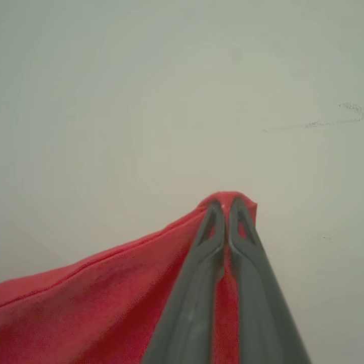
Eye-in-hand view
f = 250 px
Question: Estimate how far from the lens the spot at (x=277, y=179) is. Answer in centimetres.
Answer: roughly 26.5 centimetres

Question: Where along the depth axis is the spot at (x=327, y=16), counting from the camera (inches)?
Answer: roughly 10.1 inches

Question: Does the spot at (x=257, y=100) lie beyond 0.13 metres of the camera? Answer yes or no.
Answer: yes

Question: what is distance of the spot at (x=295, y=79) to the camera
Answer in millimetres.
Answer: roughly 271 millimetres

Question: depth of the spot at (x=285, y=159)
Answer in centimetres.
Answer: roughly 26.5 centimetres

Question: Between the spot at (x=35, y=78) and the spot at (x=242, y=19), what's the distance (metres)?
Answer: roughly 0.261 metres

